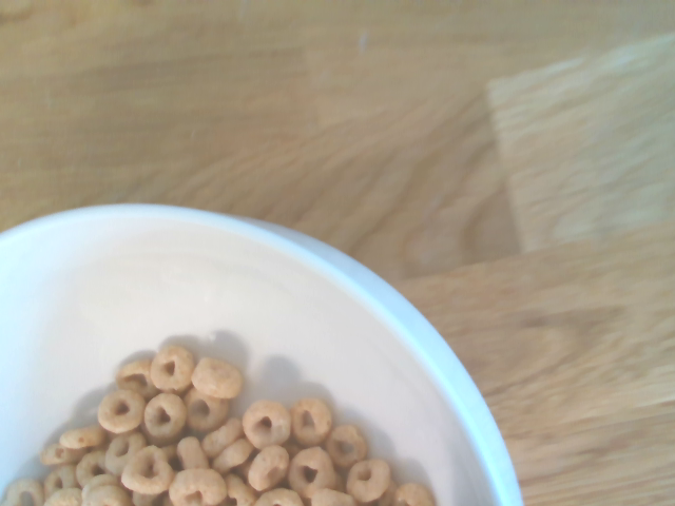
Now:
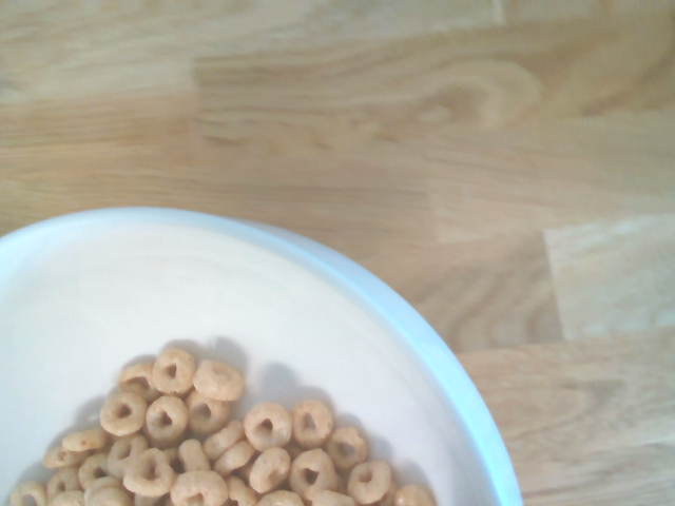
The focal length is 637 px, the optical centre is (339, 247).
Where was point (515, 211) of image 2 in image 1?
[435, 58]
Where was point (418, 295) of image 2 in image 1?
[293, 206]
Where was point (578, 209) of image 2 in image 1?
[538, 42]
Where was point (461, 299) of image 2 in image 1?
[358, 206]
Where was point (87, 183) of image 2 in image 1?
out of view
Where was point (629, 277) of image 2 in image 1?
[626, 144]
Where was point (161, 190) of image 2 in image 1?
out of view
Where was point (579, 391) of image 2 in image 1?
[550, 329]
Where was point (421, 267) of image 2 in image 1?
[295, 162]
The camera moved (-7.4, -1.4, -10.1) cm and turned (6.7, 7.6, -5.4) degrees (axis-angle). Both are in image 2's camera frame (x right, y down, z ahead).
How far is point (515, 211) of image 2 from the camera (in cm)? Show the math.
Same point in image 1: (435, 58)
Lens distortion: small
Corrected for the turn = (435, 58) rotated by (-6.7, -7.6, 5.4) degrees = (362, 144)
Shift in x = 362 - 515 = -153 px
Pixels from centre = 362 - 339 = 23 px
Depth = (focal length × move right - pixels from centre × move ahead) / shift = (637 × (-7.4) - 23 × (-10.1)) / (-153) = (-4713.8 - (-232.3)) / (-153) = -4481.5 / (-153) = 29.3 cm
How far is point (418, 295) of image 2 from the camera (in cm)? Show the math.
Same point in image 1: (293, 206)
Lens distortion: small
Corrected for the turn = (293, 206) rotated by (-6.7, -7.6, 5.4) degrees = (207, 272)
Shift in x = 207 - 418 = -211 px
Pixels from centre = 207 - 339 = -132 px
Depth = (focal length × move right - pixels from centre × move ahead) / shift = (637 × (-7.4) - (-132) × (-10.1)) / (-211) = (-4713.8 - 1333.2) / (-211) = -6047 / (-211) = 28.7 cm
